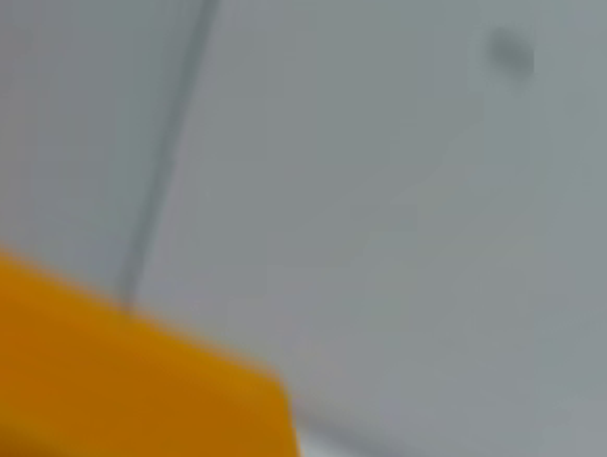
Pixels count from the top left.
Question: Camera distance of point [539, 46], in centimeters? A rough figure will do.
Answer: 76

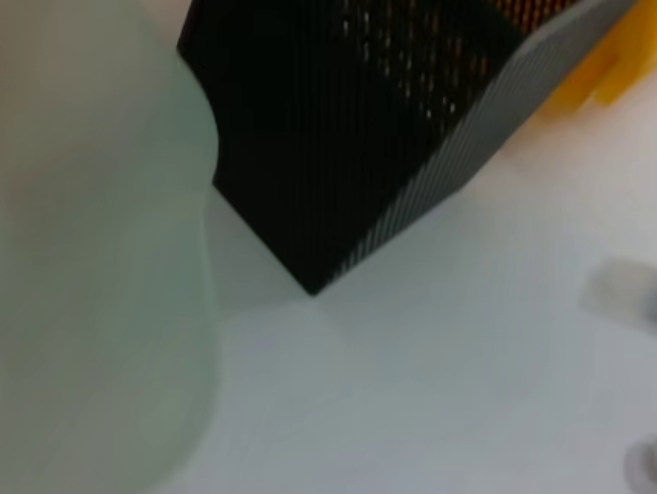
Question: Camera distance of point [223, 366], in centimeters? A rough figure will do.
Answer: 24

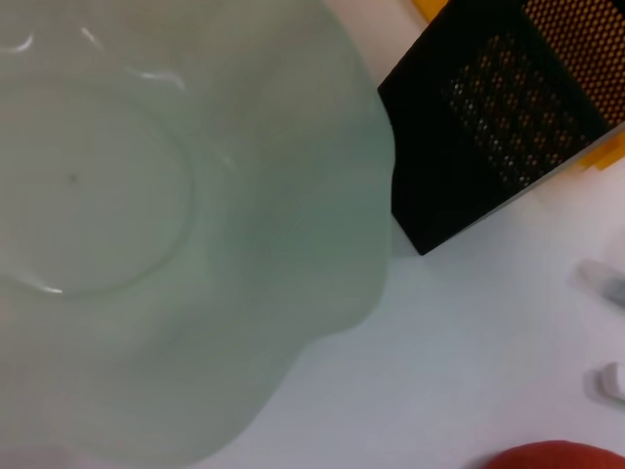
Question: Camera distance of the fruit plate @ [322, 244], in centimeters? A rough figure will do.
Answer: 25

